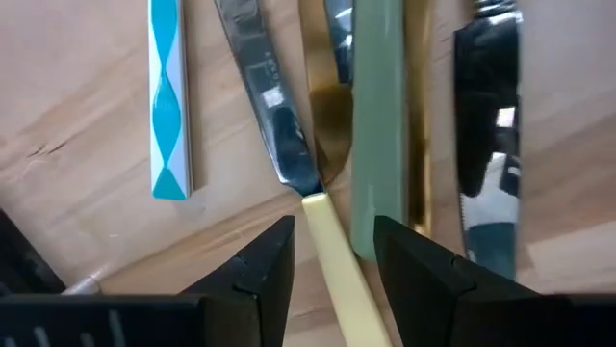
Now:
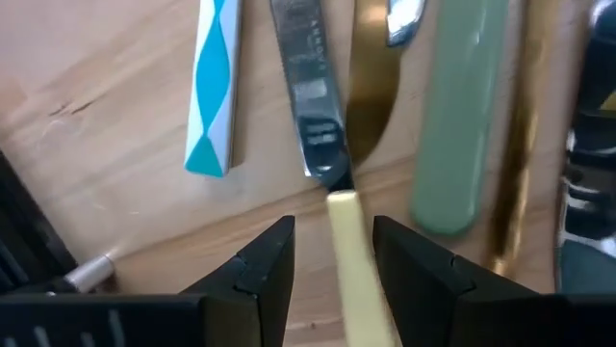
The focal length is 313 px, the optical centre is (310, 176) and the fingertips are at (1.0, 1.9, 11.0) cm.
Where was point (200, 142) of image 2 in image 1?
[162, 172]
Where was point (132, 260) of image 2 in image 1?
[115, 279]
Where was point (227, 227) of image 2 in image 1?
[196, 242]
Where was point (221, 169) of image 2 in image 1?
[184, 193]
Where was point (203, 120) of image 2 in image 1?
[162, 154]
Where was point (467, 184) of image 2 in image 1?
[393, 187]
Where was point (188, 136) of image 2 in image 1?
[151, 167]
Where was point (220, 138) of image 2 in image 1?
[180, 167]
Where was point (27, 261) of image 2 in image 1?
[18, 288]
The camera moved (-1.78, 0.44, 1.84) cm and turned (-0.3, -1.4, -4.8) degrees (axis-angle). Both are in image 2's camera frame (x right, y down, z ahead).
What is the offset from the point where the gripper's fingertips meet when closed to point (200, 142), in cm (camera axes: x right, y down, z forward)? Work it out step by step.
Match in image 1: (162, 172)
Lens distortion: small
Without the rotation = (162, 172) rotated by (0.3, 1.4, 4.8) degrees = (172, 158)
Disparity in x = 172 - 200 = -28 px
Pixels from centre = 172 - 310 = -138 px
Depth = (focal length * move right - pixels from centre * move ahead) / disparity = (313 * (-1.78) - (-138) * 1.84) / (-28) = (-557.14 - (-253.92)) / (-28) = -303.22 / (-28) = 10.8 cm
Right of the camera = (x - centre x) * depth / focal length = (200 - 310) * 10.8 / 313 = -3.8 cm
Down from the camera = (y - centre y) * depth / focal length = (142 - 176) * 10.8 / 313 = -1.2 cm
Offset = (right, down, depth) - fingertips = (-3.8, -1.2, 10.8) - (1.0, 1.9, 11.0) = (-4.8, -3.1, -0.2) cm
Between the fingers? no
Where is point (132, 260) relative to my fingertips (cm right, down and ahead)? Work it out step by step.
Match in image 1: (115, 279)
Lens distortion: small
Without the rotation = (115, 279) rotated by (0.3, 1.4, 4.8) degrees = (118, 260)
Disparity in x = 118 - 132 = -14 px
Pixels from centre = 118 - 310 = -192 px
Depth = (focal length * move right - pixels from centre * move ahead) / disparity = (313 * (-1.78) - (-192) * 1.84) / (-14) = (-557.14 - (-353.28)) / (-14) = -203.86 / (-14) = 14.6 cm
Right of the camera = (x - centre x) * depth / focal length = (132 - 310) * 14.6 / 313 = -8.3 cm
Down from the camera = (y - centre y) * depth / focal length = (260 - 176) * 14.6 / 313 = 3.9 cm
Offset = (right, down, depth) - fingertips = (-8.3, 3.9, 14.6) - (1.0, 1.9, 11.0) = (-9.3, 2.0, 3.6) cm
Between the fingers? no
